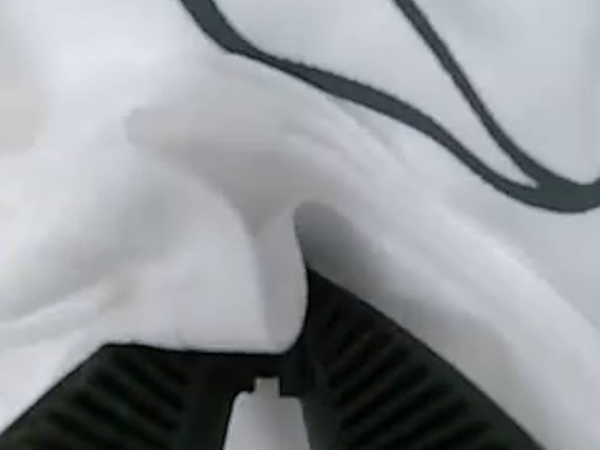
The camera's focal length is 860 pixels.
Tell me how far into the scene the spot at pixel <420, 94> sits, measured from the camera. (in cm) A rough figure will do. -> 11
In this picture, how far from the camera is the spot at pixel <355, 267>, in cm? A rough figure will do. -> 12
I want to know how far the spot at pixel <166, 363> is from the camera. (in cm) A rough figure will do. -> 11
